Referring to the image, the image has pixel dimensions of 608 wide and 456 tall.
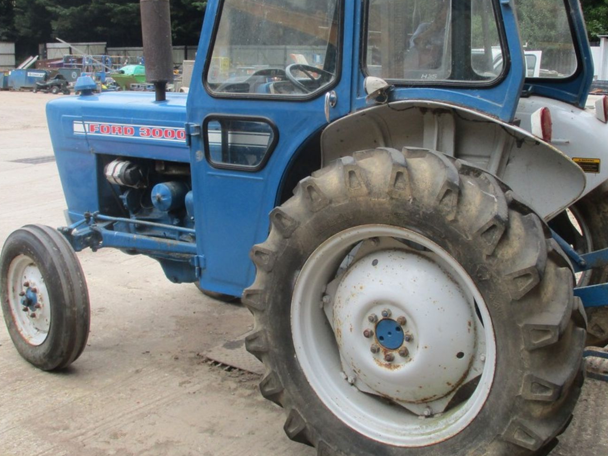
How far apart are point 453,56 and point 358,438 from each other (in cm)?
158

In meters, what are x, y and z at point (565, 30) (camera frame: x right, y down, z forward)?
(1.39, -1.04, 3.73)

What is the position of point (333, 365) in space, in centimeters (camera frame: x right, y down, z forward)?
(12, 56, 298)

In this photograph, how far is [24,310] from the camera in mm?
4146

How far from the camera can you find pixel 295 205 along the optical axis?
9.13 feet

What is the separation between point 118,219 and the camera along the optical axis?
4387 mm

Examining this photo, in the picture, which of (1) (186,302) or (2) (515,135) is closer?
(2) (515,135)

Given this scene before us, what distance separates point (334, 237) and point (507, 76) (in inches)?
35.8

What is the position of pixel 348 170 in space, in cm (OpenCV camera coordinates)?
(16, -21, 265)

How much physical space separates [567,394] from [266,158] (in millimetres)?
1666

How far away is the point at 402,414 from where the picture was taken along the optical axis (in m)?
2.89

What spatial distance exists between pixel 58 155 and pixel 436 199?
3.09m

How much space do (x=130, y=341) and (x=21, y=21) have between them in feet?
153

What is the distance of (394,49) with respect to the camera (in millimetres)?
3018

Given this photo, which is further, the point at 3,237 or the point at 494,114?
the point at 3,237

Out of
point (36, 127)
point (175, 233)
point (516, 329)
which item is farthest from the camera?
point (36, 127)

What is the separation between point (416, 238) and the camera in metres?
2.59

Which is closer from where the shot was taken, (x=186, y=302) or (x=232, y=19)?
(x=232, y=19)

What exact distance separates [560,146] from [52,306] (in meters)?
2.65

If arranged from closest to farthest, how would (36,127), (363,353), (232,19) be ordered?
(363,353) → (232,19) → (36,127)

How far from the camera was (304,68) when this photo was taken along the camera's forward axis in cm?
321

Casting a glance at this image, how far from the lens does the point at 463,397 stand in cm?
283

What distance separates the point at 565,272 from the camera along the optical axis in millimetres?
2413
